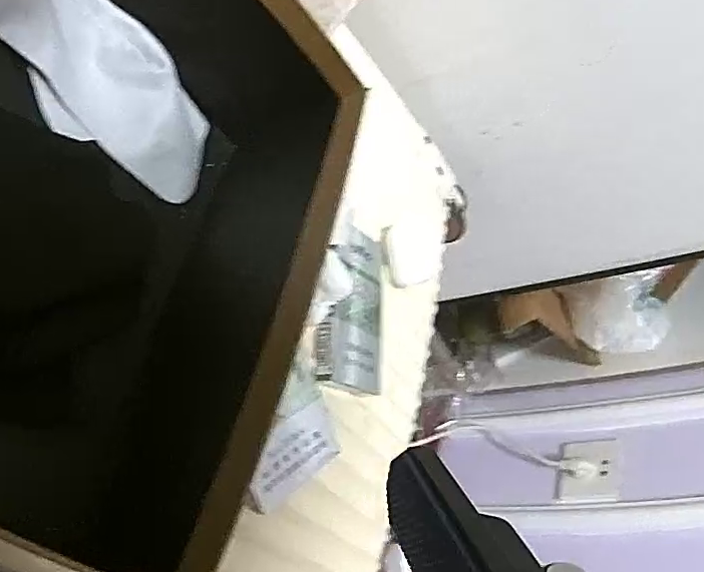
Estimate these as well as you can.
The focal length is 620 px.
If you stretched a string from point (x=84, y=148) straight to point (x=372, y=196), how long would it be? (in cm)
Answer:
24.3
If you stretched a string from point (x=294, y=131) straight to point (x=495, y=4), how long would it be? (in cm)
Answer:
30.3
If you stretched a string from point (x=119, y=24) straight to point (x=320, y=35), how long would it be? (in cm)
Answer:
8.8
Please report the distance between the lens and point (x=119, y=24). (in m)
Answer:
0.239
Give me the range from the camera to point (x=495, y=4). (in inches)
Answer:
18.9
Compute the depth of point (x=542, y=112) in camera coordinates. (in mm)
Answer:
554
